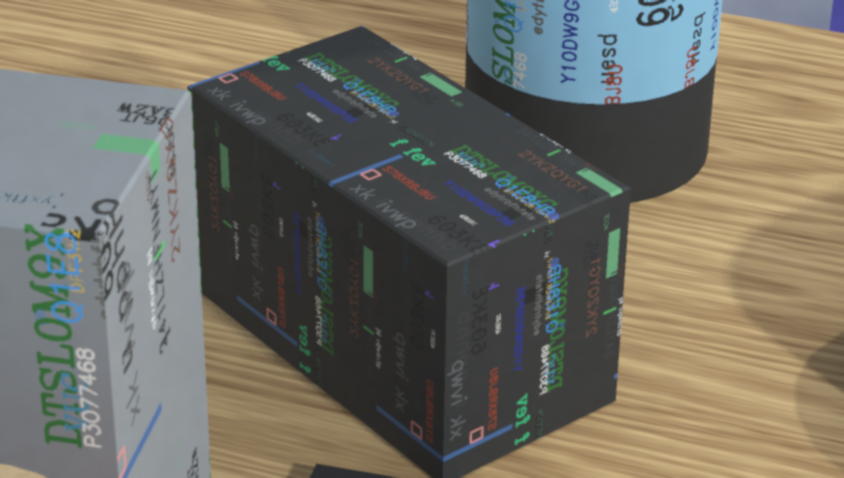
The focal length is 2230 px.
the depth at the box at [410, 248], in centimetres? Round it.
61
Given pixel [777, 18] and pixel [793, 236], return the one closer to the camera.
pixel [793, 236]
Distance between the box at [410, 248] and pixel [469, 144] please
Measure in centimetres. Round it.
5
